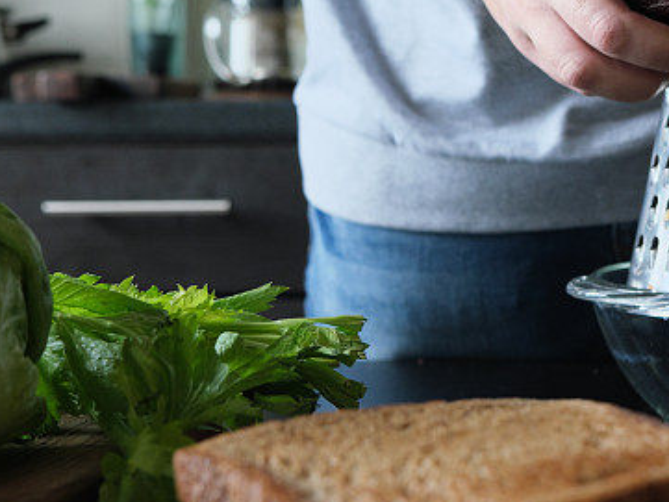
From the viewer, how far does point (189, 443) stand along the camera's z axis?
0.51 m

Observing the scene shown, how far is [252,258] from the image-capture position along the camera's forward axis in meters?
1.80

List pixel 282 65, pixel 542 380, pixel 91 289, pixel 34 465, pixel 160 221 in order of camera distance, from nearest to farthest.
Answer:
pixel 34 465 < pixel 91 289 < pixel 542 380 < pixel 160 221 < pixel 282 65

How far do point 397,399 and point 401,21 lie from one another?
1.31 feet

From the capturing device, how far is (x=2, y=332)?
550 millimetres

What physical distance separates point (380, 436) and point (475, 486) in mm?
78

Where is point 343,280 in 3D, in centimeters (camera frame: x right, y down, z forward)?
(1, 2, 111)

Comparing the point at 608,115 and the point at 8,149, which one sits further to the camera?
the point at 8,149

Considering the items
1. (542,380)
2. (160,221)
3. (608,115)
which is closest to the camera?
(542,380)

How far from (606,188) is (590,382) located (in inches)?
9.9

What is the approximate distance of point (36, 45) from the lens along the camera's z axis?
250 cm

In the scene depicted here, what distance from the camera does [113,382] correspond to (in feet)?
1.91

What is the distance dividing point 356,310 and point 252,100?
76 centimetres

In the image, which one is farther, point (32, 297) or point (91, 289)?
point (91, 289)

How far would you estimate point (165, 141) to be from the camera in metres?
1.79

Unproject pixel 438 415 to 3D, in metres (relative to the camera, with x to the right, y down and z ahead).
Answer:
(0.04, 0.06, 0.49)

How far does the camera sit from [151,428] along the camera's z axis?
529 mm

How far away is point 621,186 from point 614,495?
692 millimetres

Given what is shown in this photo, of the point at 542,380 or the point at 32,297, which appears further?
the point at 542,380

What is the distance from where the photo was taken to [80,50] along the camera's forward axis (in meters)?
2.50

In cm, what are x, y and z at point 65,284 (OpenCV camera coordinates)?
(-14, 2, 70)

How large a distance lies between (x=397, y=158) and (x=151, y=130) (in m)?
0.77

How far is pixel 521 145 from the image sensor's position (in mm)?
1026
